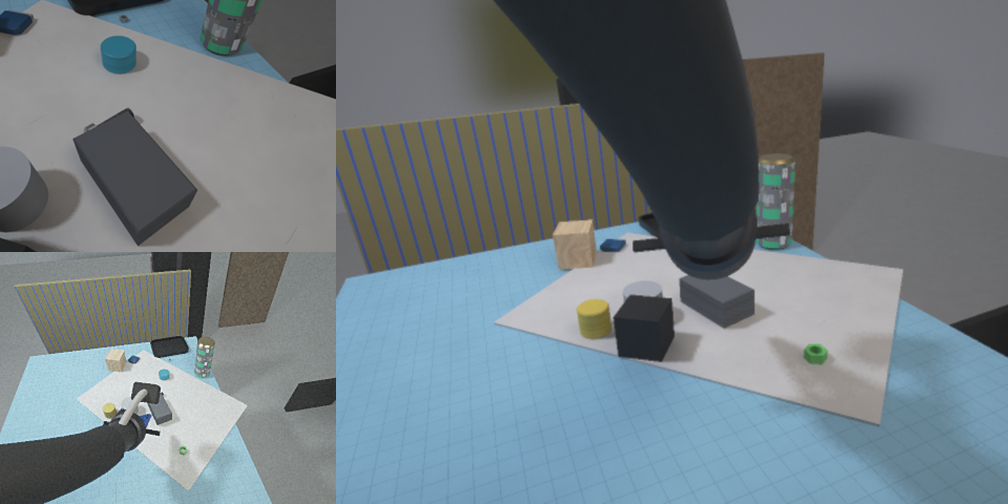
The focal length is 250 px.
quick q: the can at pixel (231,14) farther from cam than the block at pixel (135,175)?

yes

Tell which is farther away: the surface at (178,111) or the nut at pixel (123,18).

nut at pixel (123,18)

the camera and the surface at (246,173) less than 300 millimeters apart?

yes

